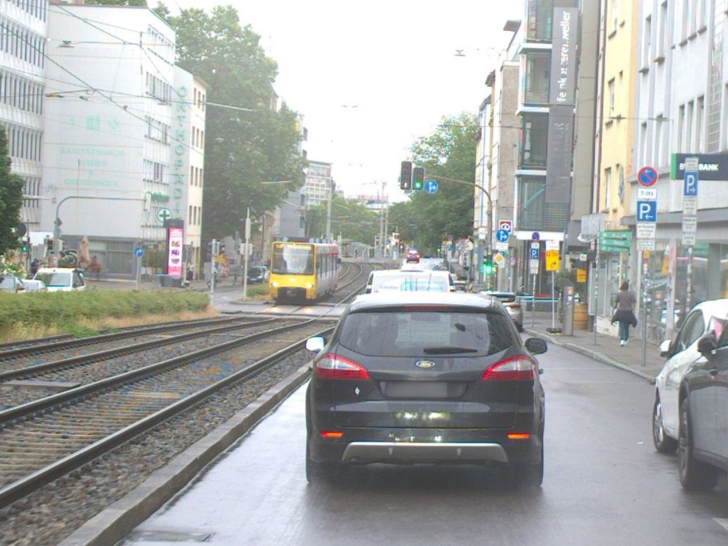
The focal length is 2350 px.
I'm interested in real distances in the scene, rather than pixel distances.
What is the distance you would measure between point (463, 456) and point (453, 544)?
264cm

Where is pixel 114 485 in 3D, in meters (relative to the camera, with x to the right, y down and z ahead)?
(-1.82, 1.53, 17.07)

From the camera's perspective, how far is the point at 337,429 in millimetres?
16687

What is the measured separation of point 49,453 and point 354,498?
5.14 m

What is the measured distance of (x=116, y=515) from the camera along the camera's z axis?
47.5 feet

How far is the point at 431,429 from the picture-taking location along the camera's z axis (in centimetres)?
1655

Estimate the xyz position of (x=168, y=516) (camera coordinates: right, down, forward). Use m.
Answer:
(-1.24, 1.52, 14.83)

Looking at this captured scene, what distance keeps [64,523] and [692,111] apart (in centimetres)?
4691

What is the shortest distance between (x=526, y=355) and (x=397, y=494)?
1.36 m

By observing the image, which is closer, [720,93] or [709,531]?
[709,531]

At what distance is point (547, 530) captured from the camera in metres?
14.9

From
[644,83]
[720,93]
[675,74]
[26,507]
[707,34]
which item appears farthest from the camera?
[644,83]

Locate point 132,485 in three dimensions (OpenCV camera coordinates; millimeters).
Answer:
(-1665, 1516, 16893)

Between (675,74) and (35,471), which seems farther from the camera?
(675,74)

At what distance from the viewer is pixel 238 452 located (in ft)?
68.3

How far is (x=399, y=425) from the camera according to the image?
54.3 ft

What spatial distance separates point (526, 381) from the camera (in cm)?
1662

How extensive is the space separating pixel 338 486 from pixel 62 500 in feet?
6.85

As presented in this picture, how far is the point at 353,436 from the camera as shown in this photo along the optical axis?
16.7 m

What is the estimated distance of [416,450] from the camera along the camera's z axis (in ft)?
54.2

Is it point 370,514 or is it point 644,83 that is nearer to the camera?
point 370,514

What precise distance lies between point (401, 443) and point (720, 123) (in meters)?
35.5

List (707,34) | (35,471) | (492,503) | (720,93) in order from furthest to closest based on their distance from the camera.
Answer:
1. (707,34)
2. (720,93)
3. (35,471)
4. (492,503)
